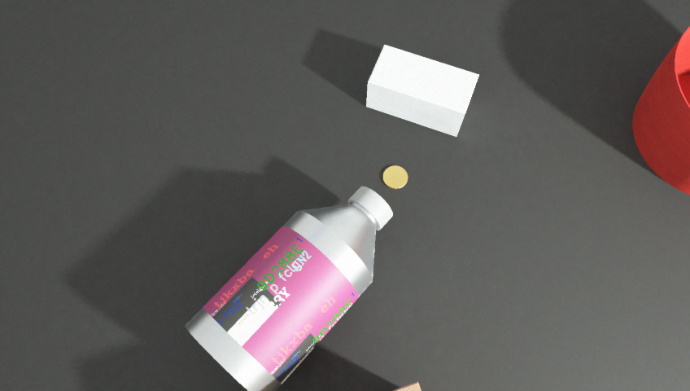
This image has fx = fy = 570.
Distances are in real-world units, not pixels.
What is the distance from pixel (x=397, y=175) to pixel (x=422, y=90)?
0.066 m
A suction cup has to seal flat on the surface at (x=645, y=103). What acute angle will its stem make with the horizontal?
6 deg
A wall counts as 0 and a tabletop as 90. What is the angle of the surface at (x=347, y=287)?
34 deg
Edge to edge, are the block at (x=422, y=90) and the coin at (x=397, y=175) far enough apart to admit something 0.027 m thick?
yep
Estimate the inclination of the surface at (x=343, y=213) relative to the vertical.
50 deg
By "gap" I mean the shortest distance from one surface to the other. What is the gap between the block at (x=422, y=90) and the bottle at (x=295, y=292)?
0.084 m
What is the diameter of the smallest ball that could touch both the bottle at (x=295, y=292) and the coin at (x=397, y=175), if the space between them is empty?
0.033 m
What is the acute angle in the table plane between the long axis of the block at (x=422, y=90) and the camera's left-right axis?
21 deg
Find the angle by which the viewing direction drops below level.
67 deg
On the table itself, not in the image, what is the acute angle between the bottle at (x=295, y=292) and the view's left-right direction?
48 deg
